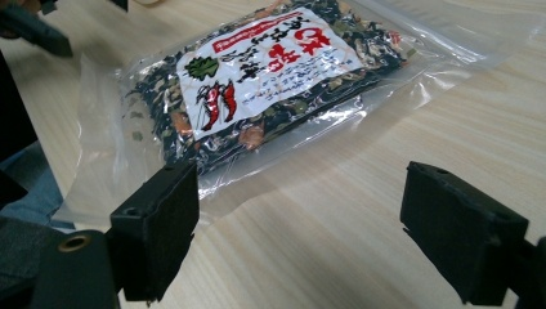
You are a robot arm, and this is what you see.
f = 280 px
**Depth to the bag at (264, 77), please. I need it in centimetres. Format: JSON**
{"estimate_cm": 19.3}

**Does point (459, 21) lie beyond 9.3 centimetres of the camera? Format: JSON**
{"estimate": true}

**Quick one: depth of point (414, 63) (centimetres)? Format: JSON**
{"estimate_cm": 18.2}

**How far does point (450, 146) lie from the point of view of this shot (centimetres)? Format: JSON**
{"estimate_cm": 14.8}

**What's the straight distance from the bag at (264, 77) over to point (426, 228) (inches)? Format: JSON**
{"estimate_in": 5.6}

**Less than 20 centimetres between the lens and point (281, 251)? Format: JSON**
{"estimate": true}

